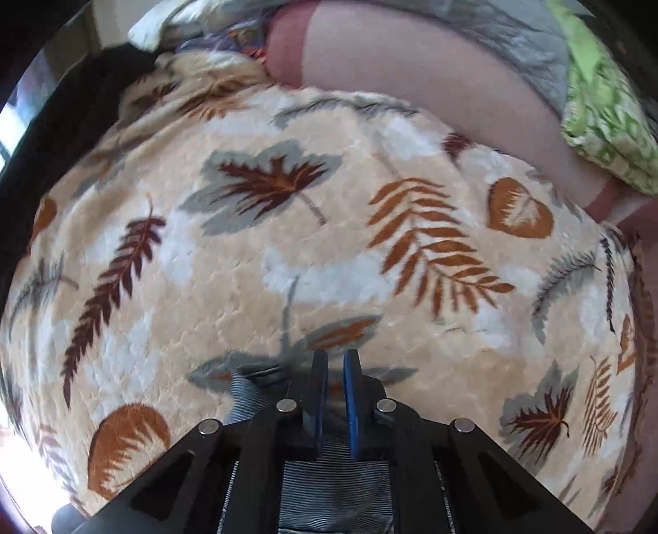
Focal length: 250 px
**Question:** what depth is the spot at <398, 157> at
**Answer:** 24.4 cm

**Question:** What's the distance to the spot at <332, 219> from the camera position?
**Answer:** 21.3 cm

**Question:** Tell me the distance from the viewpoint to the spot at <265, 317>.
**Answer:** 17.9 cm

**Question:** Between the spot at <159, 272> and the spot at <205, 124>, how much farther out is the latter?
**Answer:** 7.0 cm

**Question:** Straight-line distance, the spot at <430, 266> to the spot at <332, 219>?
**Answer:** 9.2 cm

